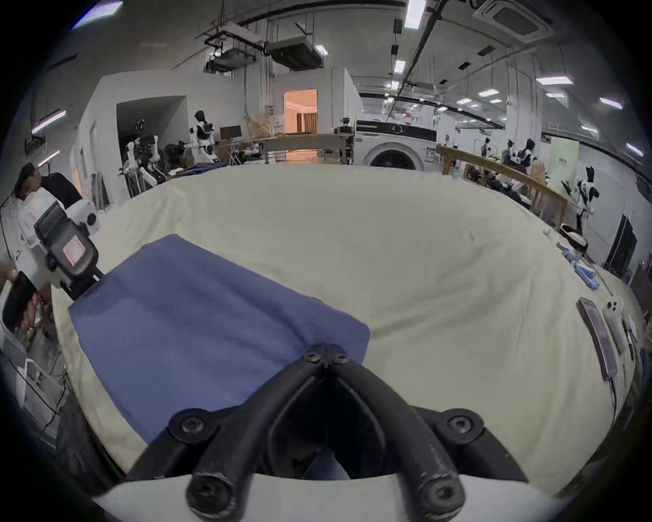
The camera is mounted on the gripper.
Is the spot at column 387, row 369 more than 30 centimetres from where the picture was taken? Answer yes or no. No.
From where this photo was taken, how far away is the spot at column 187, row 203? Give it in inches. Depth: 16 inches.
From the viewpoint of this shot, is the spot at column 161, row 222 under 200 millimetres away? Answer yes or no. No.
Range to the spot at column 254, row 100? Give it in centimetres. 428 centimetres from the camera.
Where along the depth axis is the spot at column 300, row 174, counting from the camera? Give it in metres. I'd estimate 0.63 metres.
